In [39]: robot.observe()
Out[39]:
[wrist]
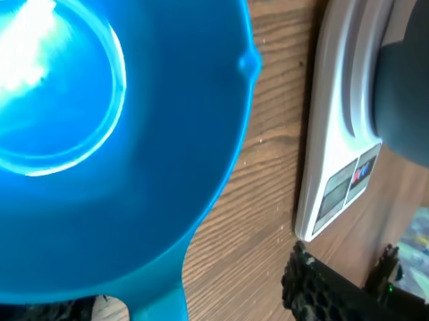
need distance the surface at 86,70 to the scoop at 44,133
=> I get 1.0 inches.
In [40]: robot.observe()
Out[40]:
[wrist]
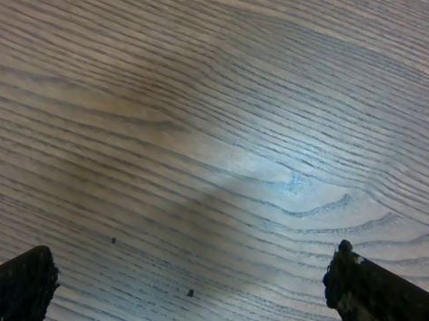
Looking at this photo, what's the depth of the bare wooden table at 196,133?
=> 7.3 inches from the camera.
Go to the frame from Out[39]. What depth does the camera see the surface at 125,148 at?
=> Roughly 4.0 inches from the viewpoint.
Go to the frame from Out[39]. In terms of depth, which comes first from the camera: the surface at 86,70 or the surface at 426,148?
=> Pretty sure it's the surface at 86,70.
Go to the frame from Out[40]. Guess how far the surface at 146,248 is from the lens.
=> 7.1 inches.
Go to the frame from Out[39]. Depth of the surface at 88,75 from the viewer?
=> It's about 3.7 inches away.
